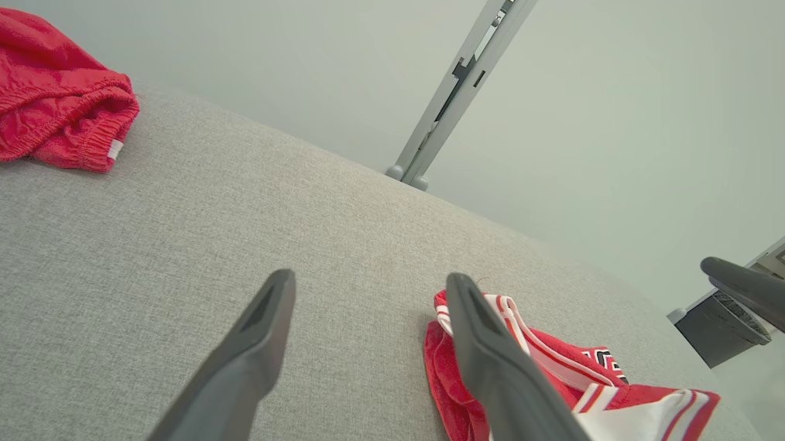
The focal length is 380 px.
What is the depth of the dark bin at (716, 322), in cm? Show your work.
Actual size ~ 19.8 cm
Edges: (700, 303), (741, 352)
Size in pixels = sqrt((741 - 700)**2 + (352 - 303)**2) = 64 px
Distance from the camera = focal length * actual size / size in pixels = 380 * 19.8 / 64 = 117.6 cm
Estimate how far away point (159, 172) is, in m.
0.31
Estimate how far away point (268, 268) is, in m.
0.29
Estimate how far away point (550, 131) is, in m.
0.85
